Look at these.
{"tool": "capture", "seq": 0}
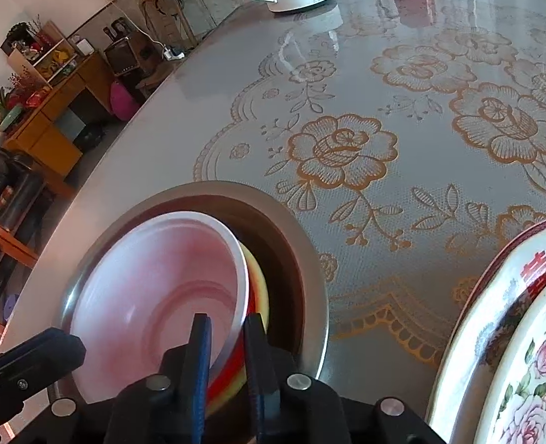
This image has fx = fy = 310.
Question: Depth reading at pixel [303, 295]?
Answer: 4.8 inches.

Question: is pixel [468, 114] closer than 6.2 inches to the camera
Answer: No.

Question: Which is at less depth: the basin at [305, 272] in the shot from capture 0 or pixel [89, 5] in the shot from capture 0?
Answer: The basin at [305, 272] in the shot from capture 0.

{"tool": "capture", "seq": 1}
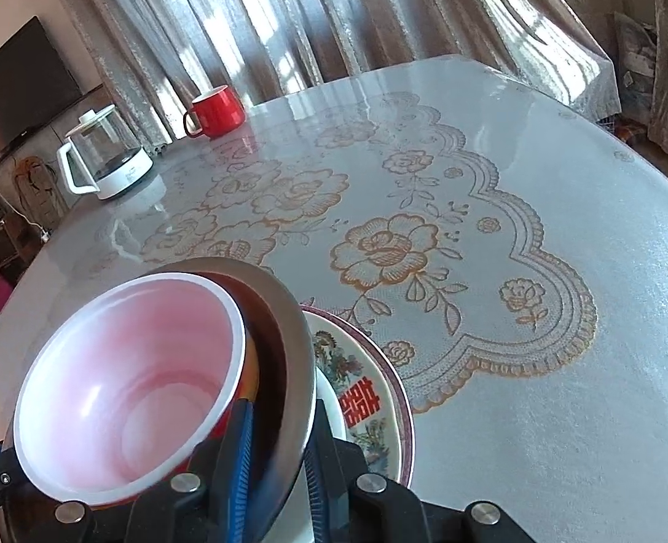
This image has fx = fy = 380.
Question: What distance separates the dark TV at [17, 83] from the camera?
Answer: 55.0 inches.

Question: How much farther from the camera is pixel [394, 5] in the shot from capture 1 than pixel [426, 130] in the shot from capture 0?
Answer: 45.4 inches.

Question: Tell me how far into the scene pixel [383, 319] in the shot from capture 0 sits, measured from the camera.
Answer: 6.0 inches.

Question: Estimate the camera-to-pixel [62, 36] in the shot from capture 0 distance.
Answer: 80.8 inches.

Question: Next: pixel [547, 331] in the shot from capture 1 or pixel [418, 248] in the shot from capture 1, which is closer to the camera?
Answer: Pixel [547, 331] in the shot from capture 1.

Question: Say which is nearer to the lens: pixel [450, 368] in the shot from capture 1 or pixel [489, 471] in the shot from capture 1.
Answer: Pixel [489, 471] in the shot from capture 1.

